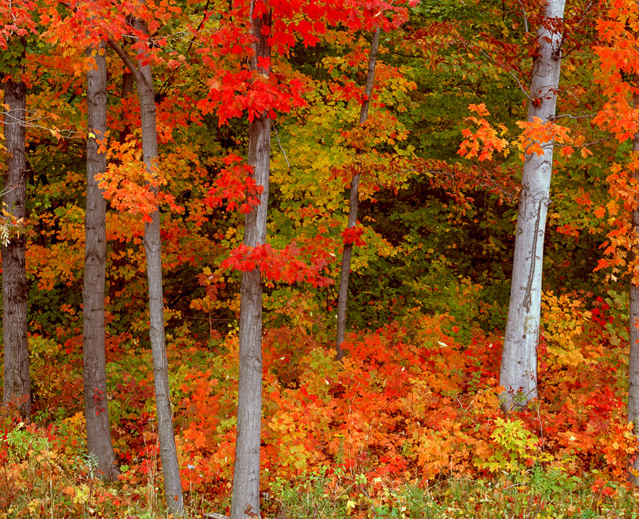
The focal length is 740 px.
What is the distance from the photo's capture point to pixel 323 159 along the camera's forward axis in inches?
478

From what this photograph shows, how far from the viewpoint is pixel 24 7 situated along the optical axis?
777 centimetres

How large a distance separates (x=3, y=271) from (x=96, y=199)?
8.57ft

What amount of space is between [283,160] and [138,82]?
13.3 ft

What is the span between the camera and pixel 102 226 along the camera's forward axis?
11077 millimetres

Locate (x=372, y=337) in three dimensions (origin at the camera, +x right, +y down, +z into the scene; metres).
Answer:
(0.92, 1.37, 13.44)

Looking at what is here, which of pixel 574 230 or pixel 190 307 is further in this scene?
pixel 190 307

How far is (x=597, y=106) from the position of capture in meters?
12.6

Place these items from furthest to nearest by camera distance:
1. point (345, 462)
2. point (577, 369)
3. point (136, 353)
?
point (136, 353) > point (577, 369) > point (345, 462)

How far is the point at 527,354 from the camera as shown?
1072 cm

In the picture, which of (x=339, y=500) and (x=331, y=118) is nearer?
(x=339, y=500)

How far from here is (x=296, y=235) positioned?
12.9 m

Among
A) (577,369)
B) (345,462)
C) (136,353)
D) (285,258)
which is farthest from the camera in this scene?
(136,353)

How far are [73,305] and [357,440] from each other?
9141mm

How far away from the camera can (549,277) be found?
1607cm

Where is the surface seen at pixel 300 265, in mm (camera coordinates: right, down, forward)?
(-228, 58, 8545)

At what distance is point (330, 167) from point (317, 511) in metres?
6.03

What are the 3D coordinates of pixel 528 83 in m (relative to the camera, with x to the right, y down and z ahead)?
(3.06, -2.61, 11.07)

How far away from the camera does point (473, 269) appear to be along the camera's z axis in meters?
17.7

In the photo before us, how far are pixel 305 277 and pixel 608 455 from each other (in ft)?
13.8

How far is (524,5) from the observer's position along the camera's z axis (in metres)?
10.2

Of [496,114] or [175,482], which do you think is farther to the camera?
[496,114]

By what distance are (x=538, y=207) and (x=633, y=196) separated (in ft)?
6.15
